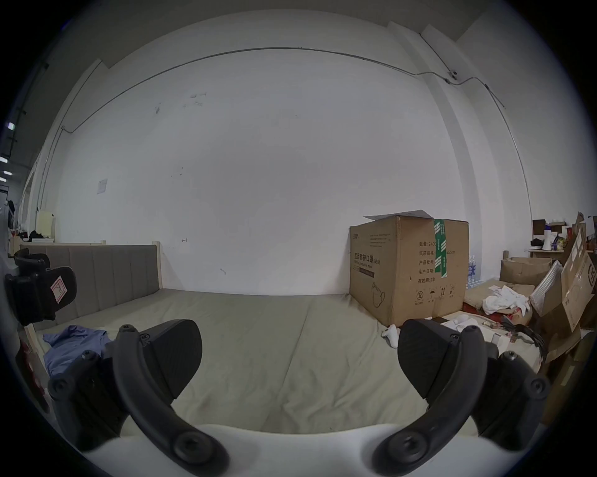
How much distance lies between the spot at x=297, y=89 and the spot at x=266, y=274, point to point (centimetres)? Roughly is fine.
168 centimetres
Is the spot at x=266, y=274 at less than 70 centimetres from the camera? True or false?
false
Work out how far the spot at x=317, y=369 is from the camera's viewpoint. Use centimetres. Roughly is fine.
42 centimetres
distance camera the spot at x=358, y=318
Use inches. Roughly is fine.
31 inches
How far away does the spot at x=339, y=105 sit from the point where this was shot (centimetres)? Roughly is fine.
128 centimetres
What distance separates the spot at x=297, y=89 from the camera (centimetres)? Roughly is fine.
127 centimetres
